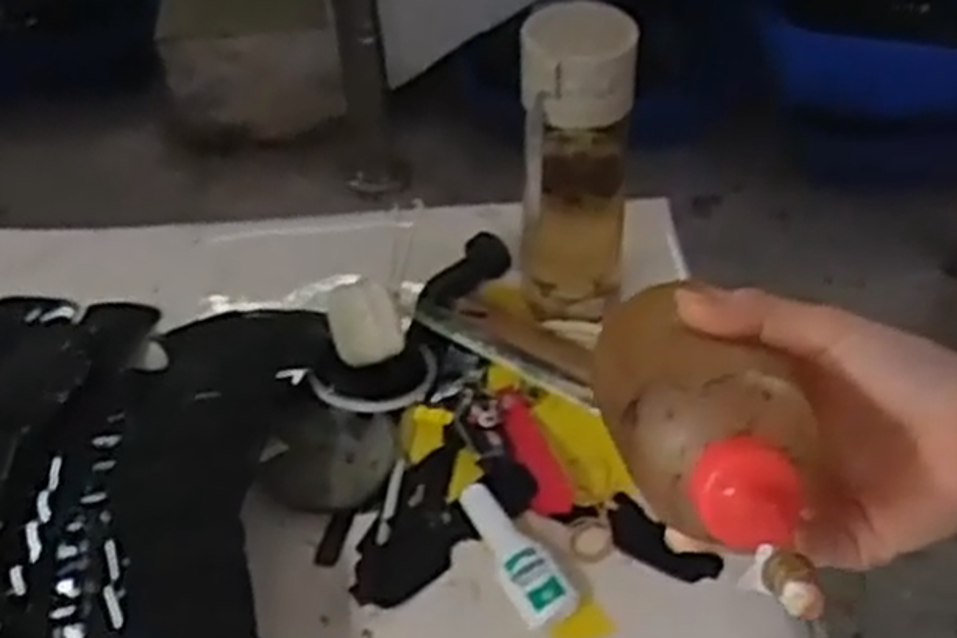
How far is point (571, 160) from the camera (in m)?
0.707
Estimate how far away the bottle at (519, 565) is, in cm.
65.4
